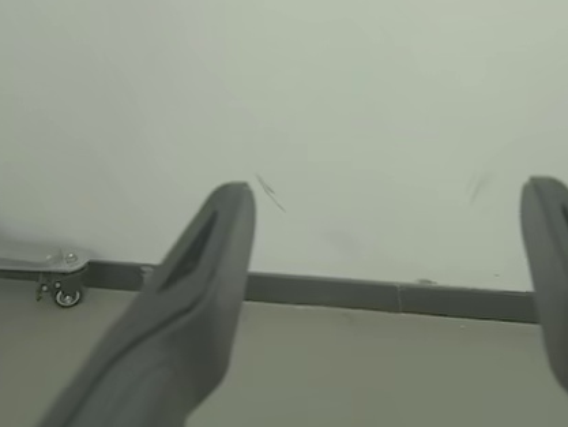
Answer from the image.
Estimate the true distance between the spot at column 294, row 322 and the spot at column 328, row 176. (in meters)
0.218 meters
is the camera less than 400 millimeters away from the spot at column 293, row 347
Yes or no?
no
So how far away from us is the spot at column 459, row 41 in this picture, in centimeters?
70.5 centimeters
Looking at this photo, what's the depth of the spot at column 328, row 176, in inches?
33.3 inches
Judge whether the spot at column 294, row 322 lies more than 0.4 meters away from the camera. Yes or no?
yes
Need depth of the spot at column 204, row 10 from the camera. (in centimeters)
79.3 centimeters
